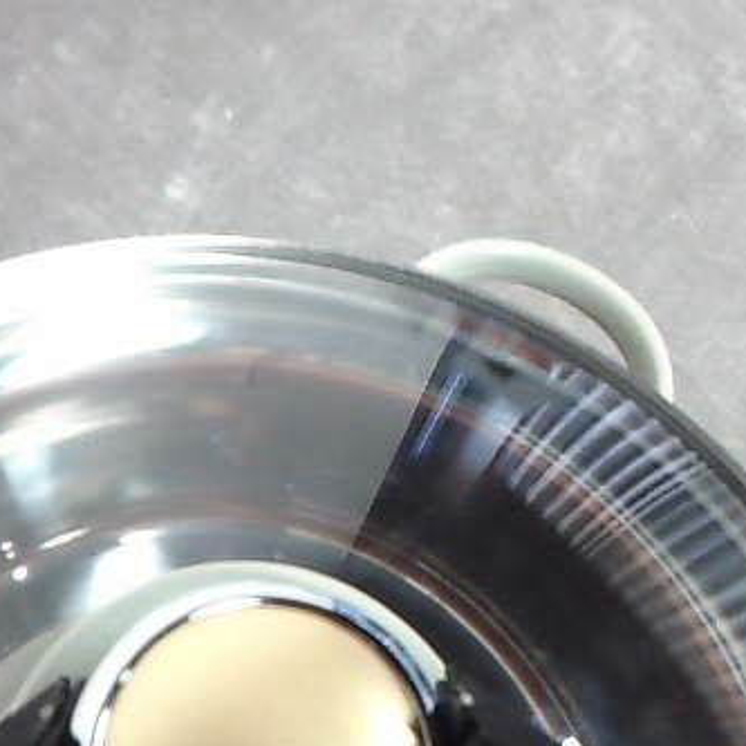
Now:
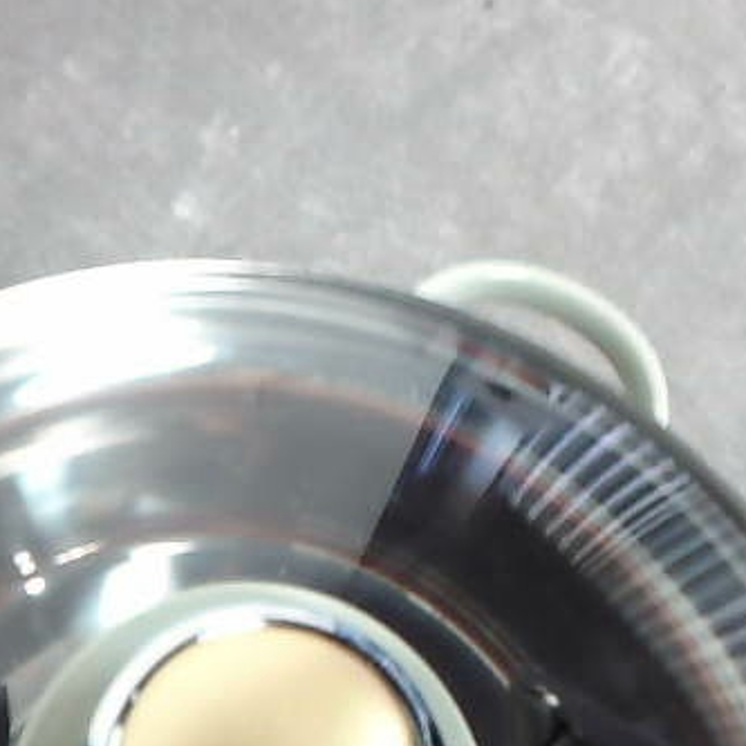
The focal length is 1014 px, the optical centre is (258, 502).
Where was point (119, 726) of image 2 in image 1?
[107, 708]
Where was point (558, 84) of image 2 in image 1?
[557, 64]
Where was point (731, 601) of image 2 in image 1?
[738, 581]
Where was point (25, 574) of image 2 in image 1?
[12, 558]
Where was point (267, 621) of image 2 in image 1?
[262, 599]
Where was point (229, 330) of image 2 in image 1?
[221, 307]
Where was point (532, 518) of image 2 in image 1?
[531, 498]
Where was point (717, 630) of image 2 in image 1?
[724, 611]
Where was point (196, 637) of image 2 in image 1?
[188, 616]
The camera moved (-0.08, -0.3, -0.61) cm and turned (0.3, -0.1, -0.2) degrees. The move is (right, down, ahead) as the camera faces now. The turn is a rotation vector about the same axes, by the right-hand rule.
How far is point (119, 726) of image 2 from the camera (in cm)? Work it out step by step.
Match in image 1: (107, 708)
Lens distortion: small
With the camera's turn undone = (107, 708) rotated by (-0.3, 0.1, 0.2) degrees = (108, 713)
Disparity in y = 713 − 726 = -13 px
Pixels from centre = 713 − 502 = 211 px
Depth = (focal length × move down − pixels from centre × move ahead) / disparity = (1014 × (-0.3) − 211 × (-0.61)) / (-13) = (-304.2 − (-128.71)) / (-13) = -175.49 / (-13) = 13.5 cm
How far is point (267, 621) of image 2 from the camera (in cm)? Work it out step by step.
Match in image 1: (262, 599)
Lens distortion: small
With the camera's turn undone = (262, 599) rotated by (-0.3, 0.1, 0.2) degrees = (263, 604)
Disparity in y = 604 − 621 = -17 px
Pixels from centre = 604 − 502 = 102 px
Depth = (focal length × move down − pixels from centre × move ahead) / disparity = (1014 × (-0.3) − 102 × (-0.61)) / (-17) = (-304.2 − (-62.22)) / (-17) = -241.98 / (-17) = 14.2 cm
